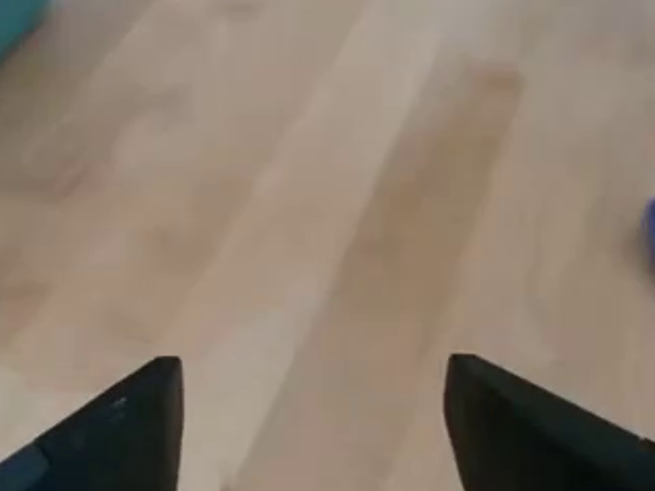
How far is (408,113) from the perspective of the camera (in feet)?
1.08

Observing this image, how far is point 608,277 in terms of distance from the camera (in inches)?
11.85

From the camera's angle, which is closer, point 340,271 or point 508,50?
point 340,271

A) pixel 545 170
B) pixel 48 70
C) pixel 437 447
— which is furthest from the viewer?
pixel 545 170

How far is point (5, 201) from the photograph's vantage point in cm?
25.7

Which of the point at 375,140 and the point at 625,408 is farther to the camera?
the point at 375,140

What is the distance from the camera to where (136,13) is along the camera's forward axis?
1.081ft

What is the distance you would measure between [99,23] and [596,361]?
27.3 cm

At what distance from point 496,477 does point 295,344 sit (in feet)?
0.54

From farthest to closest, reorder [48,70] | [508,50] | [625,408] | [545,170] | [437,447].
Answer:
[508,50]
[545,170]
[48,70]
[625,408]
[437,447]

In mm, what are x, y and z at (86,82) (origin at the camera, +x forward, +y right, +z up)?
(299, -111, 75)

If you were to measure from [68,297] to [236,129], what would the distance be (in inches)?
4.32

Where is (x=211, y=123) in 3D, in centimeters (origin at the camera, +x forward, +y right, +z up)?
(30.1, -5.3, 5.5)

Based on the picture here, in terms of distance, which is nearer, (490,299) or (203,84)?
(490,299)

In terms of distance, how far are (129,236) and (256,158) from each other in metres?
0.07

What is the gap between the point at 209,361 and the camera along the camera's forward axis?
24.0 centimetres

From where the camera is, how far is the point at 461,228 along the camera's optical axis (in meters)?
0.30

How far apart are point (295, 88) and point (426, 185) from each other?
0.257 ft

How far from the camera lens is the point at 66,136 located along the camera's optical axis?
28.0cm

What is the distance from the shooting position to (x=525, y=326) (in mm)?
278

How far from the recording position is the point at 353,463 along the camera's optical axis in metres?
0.23

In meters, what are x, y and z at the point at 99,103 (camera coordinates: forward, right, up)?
(0.293, -0.104, 0.064)

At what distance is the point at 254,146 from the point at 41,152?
0.303 feet
